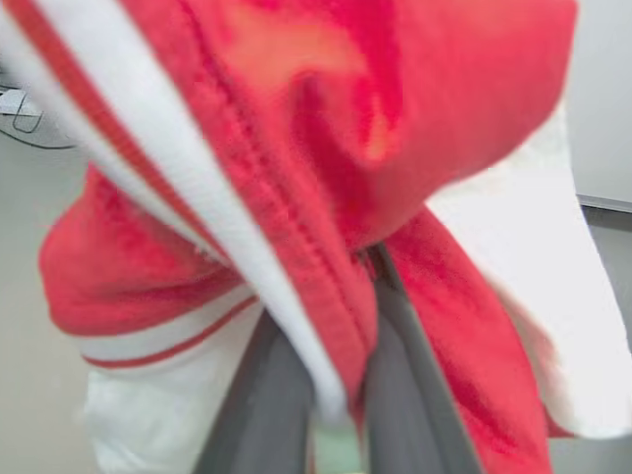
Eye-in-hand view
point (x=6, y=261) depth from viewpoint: 34 inches
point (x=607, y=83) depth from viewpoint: 20 inches
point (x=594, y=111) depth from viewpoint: 21 inches
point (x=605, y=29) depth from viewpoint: 19 inches
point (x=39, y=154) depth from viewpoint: 44 inches
